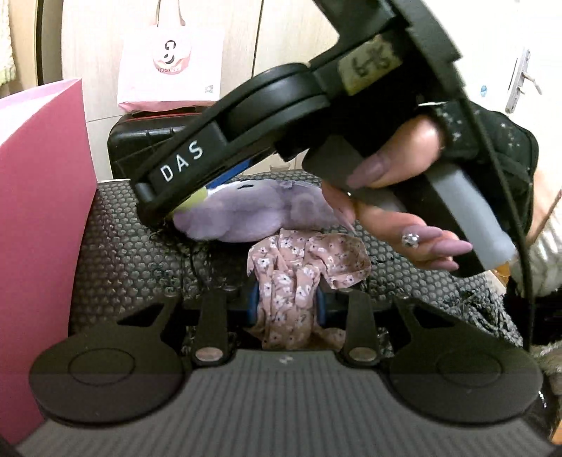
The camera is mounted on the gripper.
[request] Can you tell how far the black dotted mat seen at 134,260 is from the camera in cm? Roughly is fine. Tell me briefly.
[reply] About 16 cm.
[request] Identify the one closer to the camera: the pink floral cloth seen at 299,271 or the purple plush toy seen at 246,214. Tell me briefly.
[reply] Going with the pink floral cloth.
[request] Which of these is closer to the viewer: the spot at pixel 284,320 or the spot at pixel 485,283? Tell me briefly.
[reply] The spot at pixel 284,320, it seems.
